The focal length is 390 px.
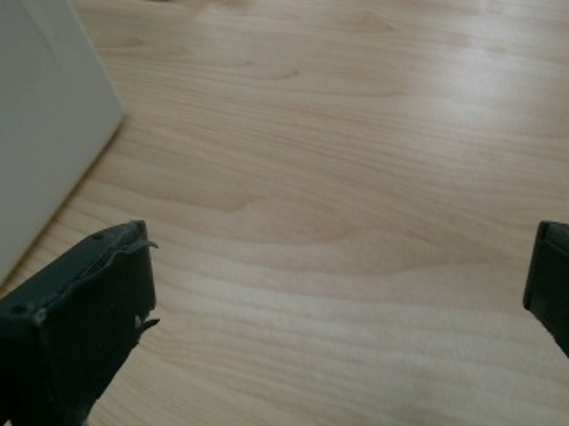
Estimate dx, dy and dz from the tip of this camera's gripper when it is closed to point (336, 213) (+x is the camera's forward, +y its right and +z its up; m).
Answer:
(0.073, 0.010, 0.006)

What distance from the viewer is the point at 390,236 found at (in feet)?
0.575

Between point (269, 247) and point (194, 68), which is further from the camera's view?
point (194, 68)

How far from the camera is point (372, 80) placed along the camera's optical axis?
0.232 metres

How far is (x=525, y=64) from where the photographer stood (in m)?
0.228

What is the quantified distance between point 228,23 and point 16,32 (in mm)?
156

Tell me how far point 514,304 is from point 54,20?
8.80 inches

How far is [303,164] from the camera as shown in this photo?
203 mm

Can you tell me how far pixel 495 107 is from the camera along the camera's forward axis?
212 mm

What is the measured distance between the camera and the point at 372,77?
234 millimetres

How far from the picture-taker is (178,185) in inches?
8.04

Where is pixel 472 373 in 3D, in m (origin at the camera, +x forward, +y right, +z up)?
(0.142, 0.071, -0.061)

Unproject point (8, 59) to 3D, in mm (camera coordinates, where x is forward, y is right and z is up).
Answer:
(151, -104, 58)

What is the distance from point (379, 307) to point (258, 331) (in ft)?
0.167

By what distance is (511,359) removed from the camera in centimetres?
14.3

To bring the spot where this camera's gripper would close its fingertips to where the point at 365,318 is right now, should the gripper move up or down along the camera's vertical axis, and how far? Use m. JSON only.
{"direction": "down", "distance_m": 0.037}

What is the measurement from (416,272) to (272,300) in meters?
0.063

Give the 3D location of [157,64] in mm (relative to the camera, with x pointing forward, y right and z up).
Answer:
(259, -83, 98)

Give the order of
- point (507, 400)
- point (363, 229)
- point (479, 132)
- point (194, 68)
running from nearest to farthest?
point (507, 400) < point (363, 229) < point (479, 132) < point (194, 68)

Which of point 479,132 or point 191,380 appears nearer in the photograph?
point 191,380

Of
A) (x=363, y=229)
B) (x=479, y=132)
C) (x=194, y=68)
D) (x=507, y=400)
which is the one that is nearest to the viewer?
(x=507, y=400)

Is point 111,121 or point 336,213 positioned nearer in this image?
point 336,213

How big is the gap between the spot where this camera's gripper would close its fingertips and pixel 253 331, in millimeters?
70

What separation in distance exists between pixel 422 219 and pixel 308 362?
3.29 inches

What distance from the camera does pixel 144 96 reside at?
0.800 feet

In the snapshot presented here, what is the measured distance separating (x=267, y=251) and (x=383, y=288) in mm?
54

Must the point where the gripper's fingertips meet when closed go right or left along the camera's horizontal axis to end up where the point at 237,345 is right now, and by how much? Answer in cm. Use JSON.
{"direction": "left", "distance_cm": 3.4}
